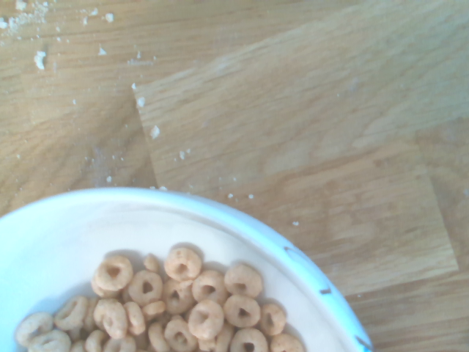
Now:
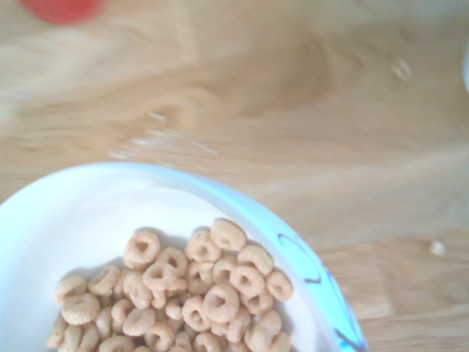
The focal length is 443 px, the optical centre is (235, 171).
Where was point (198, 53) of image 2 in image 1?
out of view
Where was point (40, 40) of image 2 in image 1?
out of view
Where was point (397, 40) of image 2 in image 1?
out of view
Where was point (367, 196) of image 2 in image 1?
[397, 51]
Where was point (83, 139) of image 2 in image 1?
out of view
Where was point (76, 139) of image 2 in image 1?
out of view
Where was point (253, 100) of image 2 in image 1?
out of view
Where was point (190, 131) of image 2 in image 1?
out of view
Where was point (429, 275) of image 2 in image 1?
out of view
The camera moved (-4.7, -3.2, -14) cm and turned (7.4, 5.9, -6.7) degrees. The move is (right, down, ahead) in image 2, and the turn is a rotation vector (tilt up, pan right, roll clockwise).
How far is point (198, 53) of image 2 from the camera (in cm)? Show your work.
Same point in image 1: out of view, so can't triangulate
Estimated depth: about 33.4 cm
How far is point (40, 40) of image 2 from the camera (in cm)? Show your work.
Same point in image 1: out of view, so can't triangulate
Estimated depth: about 35.0 cm
